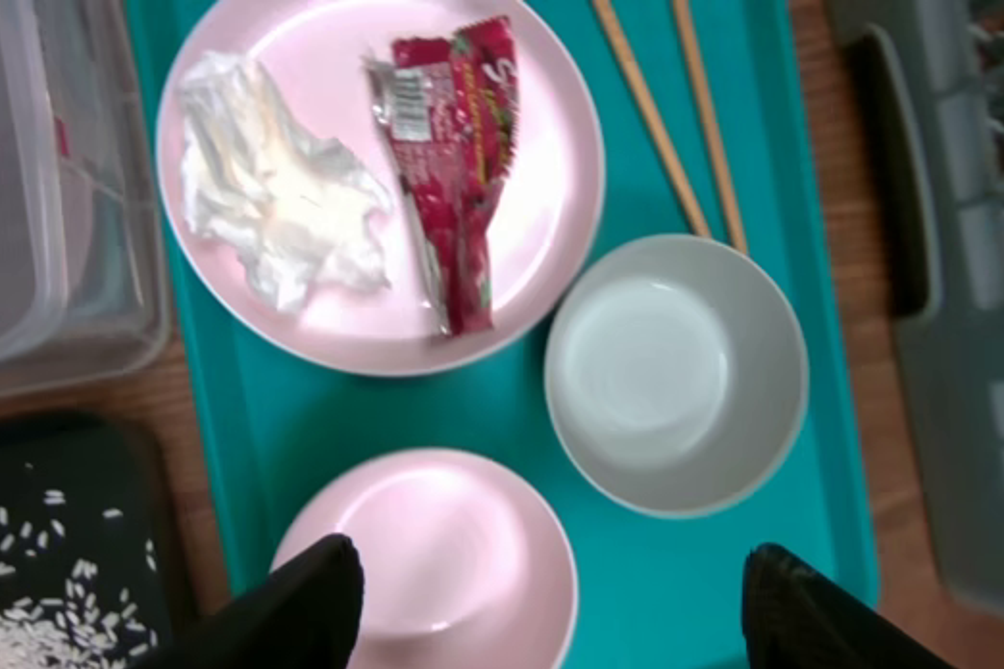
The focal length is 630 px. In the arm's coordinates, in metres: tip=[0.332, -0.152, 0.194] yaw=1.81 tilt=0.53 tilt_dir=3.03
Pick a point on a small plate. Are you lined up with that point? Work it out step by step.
Small plate: at (368, 335)
Where the gripper would land: (468, 437)
Gap right in the picture ≈ -0.045 m
Gap up in the picture ≈ 0.046 m
Picture right, in the arm's axes = (cos(yaw), sin(yaw)) = (cos(1.81), sin(1.81)) = (-0.237, 0.972)
Picture up, in the arm's axes = (-sin(yaw), cos(yaw)) = (-0.972, -0.237)
Move = gap right × picture right + gap up × picture up = -0.045 × (-0.237, 0.972) + 0.046 × (-0.972, -0.237) = (-0.034, -0.055) m
New position = tip + move = (0.332, -0.152) + (-0.034, -0.055) = (0.298, -0.207) m
Distance to move = √((-0.034)² + (-0.055)²) = 0.065 m
Lined up (within 0.02 m)? 0.065 ≥ 0.02, so no
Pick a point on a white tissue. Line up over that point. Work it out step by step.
White tissue: at (281, 193)
Where the gripper would land: (468, 437)
Gap right in the picture ≈ -0.080 m
Gap up in the picture ≈ 0.104 m
Picture right, in the arm's axes = (cos(yaw), sin(yaw)) = (cos(1.81), sin(1.81)) = (-0.237, 0.972)
Picture up, in the arm's axes = (-sin(yaw), cos(yaw)) = (-0.972, -0.237)
Move = gap right × picture right + gap up × picture up = -0.080 × (-0.237, 0.972) + 0.104 × (-0.972, -0.237) = (-0.082, -0.102) m
New position = tip + move = (0.332, -0.152) + (-0.082, -0.102) = (0.250, -0.254) m
Distance to move = √((-0.082)² + (-0.102)²) = 0.131 m
Already lined up (within 0.02 m)? 0.131 ≥ 0.02, so no
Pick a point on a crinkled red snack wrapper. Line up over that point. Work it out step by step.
Crinkled red snack wrapper: at (452, 83)
Where the gripper would land: (468, 437)
Gap right in the picture ≈ -0.011 m
Gap up in the picture ≈ 0.156 m
Picture right, in the arm's axes = (cos(yaw), sin(yaw)) = (cos(1.81), sin(1.81)) = (-0.237, 0.972)
Picture up, in the arm's axes = (-sin(yaw), cos(yaw)) = (-0.972, -0.237)
Move = gap right × picture right + gap up × picture up = -0.011 × (-0.237, 0.972) + 0.156 × (-0.972, -0.237) = (-0.149, -0.048) m
New position = tip + move = (0.332, -0.152) + (-0.149, -0.048) = (0.183, -0.200) m
Distance to move = √((-0.149)² + (-0.048)²) = 0.157 m
Already lined up (within 0.02 m)? 0.157 ≥ 0.02, so no
